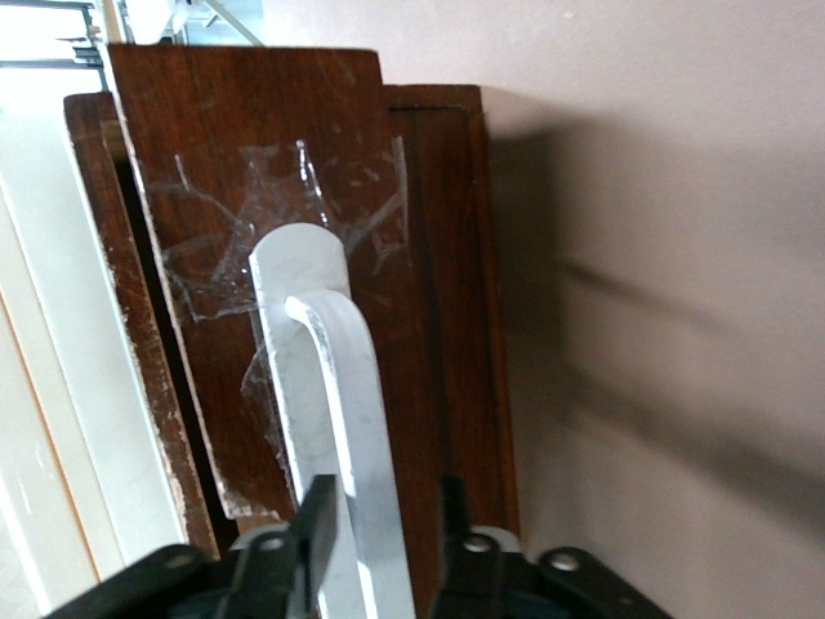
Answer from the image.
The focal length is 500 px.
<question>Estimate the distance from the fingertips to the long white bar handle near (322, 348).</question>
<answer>I'd put it at 2.0 inches.</answer>
